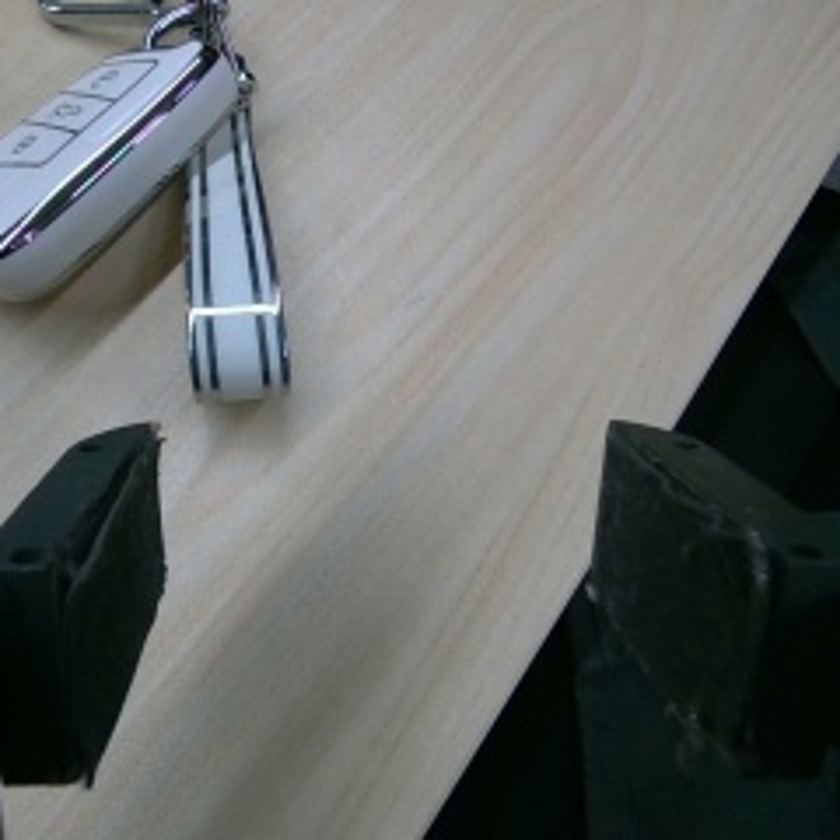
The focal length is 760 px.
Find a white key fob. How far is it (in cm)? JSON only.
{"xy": [57, 159], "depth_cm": 14.2}
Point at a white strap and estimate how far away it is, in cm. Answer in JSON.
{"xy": [236, 264], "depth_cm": 14.1}
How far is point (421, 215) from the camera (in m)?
0.17
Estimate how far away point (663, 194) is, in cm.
17.6
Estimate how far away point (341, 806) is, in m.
0.13
